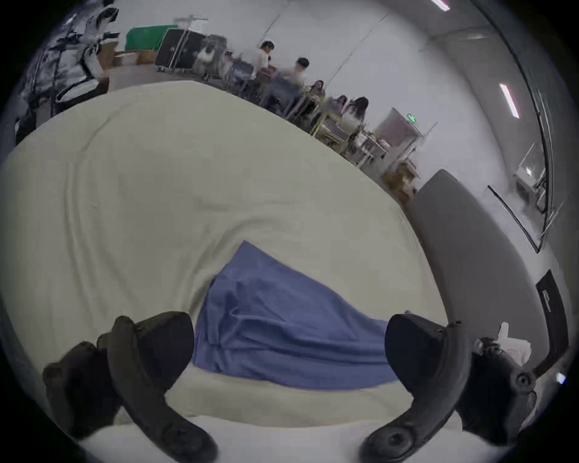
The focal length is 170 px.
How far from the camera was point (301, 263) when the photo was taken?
1.077 ft

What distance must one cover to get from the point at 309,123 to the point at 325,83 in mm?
1856

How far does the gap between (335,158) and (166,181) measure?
0.963 metres

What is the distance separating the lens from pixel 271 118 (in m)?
0.907

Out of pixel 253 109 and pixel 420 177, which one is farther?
pixel 420 177

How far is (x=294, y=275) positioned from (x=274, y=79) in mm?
3117

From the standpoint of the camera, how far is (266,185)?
423mm

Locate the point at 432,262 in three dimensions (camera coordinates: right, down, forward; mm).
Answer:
(848, 187, 795)

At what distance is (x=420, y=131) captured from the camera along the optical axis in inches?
167.62

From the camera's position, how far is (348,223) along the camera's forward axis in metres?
0.528

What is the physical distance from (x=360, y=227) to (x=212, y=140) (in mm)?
540

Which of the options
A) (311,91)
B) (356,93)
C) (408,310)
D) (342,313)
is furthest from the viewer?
(356,93)

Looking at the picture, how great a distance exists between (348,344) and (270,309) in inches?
6.25

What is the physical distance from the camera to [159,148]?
1.002 feet

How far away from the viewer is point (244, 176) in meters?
0.400

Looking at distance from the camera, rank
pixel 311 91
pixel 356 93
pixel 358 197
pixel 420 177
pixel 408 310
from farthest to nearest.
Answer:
pixel 420 177 → pixel 356 93 → pixel 311 91 → pixel 358 197 → pixel 408 310

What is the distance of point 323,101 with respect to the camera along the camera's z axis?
2.814 m

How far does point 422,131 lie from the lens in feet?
13.893

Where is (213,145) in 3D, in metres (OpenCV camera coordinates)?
(-0.209, -0.236, 0.417)

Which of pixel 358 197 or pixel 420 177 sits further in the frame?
pixel 420 177

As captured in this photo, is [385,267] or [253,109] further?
[253,109]

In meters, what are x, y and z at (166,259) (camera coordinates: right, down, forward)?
(-0.169, 0.038, 0.201)

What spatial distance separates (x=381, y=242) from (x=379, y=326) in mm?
346
